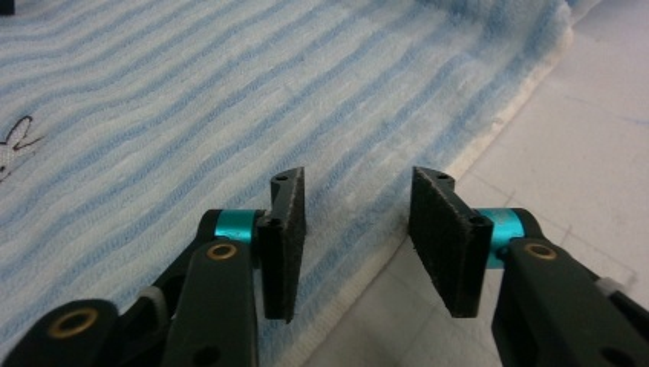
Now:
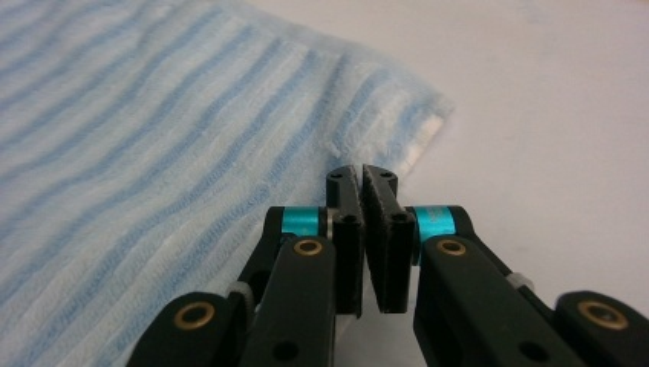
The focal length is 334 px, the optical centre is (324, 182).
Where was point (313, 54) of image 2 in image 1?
out of view
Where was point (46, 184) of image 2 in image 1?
[349, 29]
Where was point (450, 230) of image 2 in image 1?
on the gripper
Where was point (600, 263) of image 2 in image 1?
out of view
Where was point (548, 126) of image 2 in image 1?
out of view
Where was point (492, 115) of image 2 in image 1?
out of view
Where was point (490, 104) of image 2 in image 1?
out of view
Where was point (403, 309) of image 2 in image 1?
on the gripper
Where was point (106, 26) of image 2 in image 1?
out of view
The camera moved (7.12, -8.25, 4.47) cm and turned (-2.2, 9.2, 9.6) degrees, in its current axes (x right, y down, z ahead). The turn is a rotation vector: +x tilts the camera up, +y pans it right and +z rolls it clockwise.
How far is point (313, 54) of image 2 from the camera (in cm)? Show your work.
In image 1: out of view, so can't triangulate
Estimated depth ~ 15.2 cm
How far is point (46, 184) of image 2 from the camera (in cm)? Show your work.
In image 1: (349, 29)
Lens distortion: small
Without the rotation = (349, 29) rotated by (2.2, -9.2, -9.6) degrees = (268, 15)
Disparity in x = 268 - 46 = 222 px
Pixels from centre = 268 - 324 = -56 px
Depth = (focal length * move right - pixels from centre * move ahead) / disparity = (334 * 7.12 - (-56) * 4.47) / 222 = (2378.08 - (-250.32)) / 222 = 2628.4 / 222 = 11.8 cm
